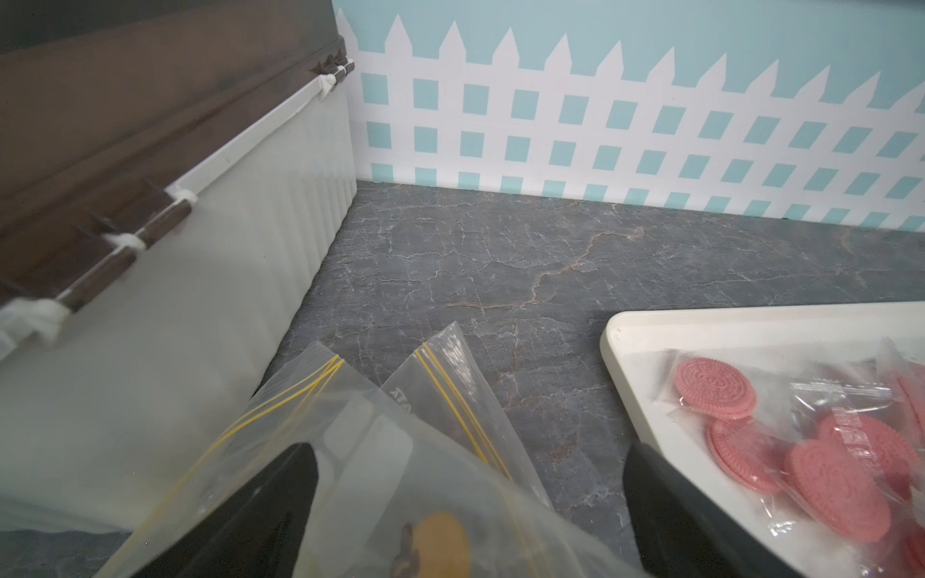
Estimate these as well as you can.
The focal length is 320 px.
Query: Forward gap along the gripper's axis between gripper tips and the white tray at (769, 338)? Give it in centimetres.
Result: 15.5
Query: Quick one: lateral offset from the jaws to the white tray at (769, 338)? Give it in centimetres. Count right as positive.
Result: +24.9
